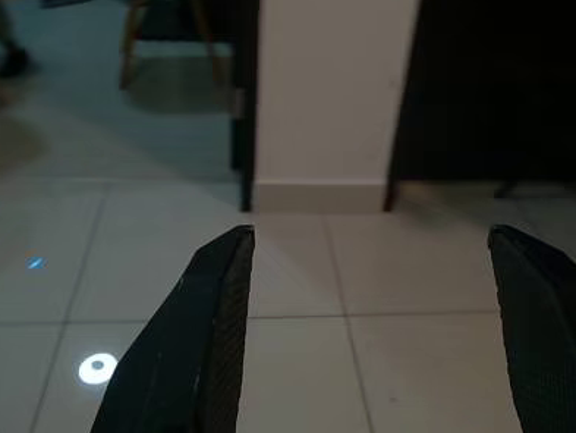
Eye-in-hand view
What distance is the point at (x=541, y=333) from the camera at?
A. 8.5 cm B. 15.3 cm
A. 8.5 cm
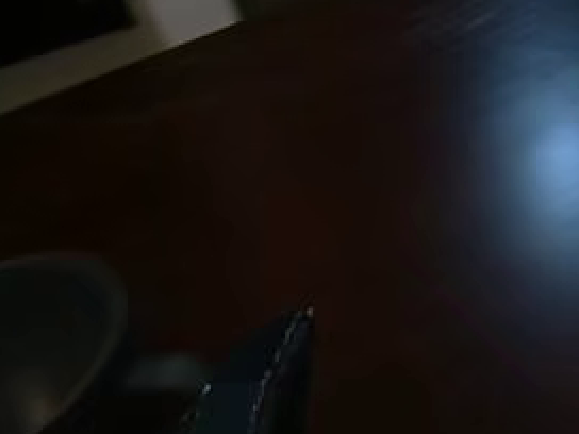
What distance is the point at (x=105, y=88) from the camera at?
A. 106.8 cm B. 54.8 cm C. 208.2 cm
B. 54.8 cm
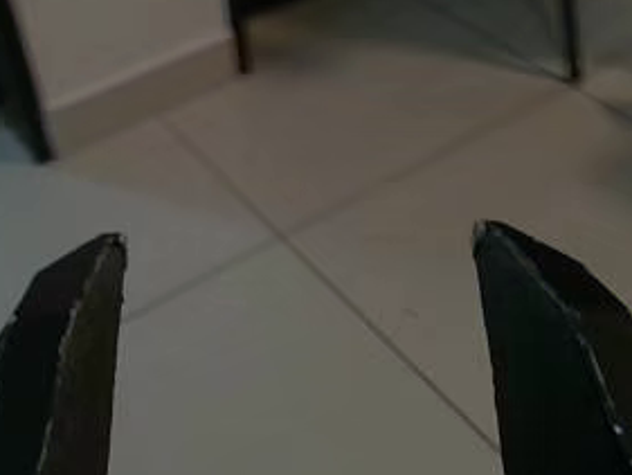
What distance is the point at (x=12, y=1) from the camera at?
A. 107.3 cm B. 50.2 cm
A. 107.3 cm
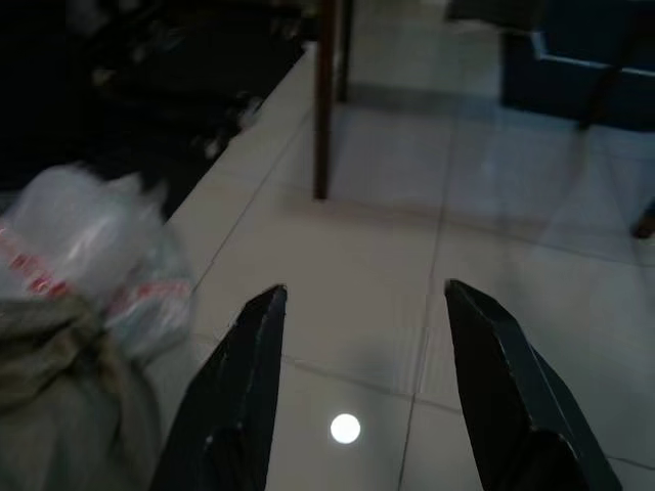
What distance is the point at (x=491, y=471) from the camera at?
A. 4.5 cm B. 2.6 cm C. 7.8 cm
C. 7.8 cm
